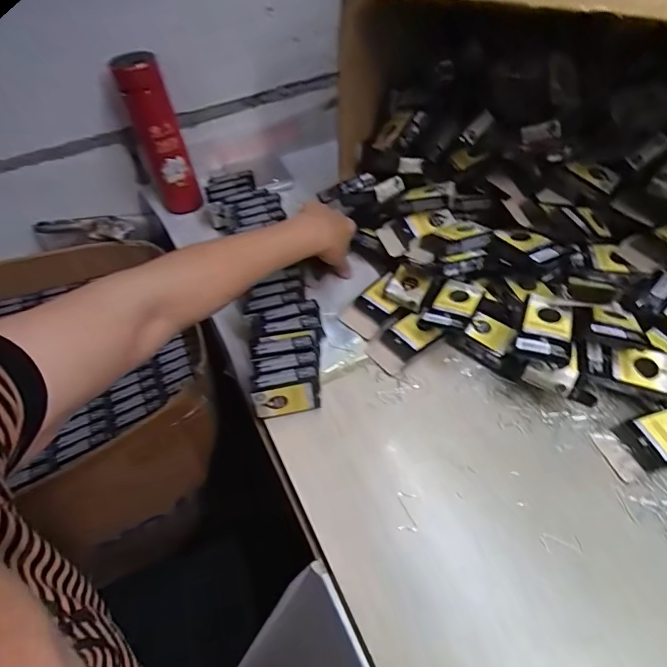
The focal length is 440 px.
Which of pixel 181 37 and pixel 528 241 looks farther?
pixel 181 37

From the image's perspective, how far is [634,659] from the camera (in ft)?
1.11

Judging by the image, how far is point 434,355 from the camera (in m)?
0.53

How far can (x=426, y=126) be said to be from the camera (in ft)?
2.06

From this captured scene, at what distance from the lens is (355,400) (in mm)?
495

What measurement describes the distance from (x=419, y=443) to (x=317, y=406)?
117 millimetres

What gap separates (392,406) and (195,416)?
26.4 cm

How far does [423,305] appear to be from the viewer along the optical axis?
0.54 metres

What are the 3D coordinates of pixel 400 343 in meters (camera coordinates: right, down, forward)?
(0.080, 0.012, 0.523)

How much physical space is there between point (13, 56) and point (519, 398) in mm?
834

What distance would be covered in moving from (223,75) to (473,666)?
82.8 cm

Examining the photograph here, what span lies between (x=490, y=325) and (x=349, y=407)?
20.1 centimetres

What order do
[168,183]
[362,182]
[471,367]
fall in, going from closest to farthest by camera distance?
[471,367] → [362,182] → [168,183]

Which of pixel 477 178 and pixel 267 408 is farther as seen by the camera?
pixel 477 178

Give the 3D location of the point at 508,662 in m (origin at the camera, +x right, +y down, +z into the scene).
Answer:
(0.137, 0.258, 0.342)

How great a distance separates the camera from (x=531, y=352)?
0.45 metres

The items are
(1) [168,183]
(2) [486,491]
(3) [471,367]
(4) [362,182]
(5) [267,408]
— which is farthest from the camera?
(1) [168,183]

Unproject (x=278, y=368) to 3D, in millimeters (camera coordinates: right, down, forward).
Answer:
(-58, 37, 460)

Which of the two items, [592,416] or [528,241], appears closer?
[592,416]

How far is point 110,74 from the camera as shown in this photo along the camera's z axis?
567 millimetres

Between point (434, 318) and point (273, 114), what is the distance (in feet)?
1.72

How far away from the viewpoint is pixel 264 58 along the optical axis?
2.236 ft

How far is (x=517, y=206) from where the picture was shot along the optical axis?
57.3cm
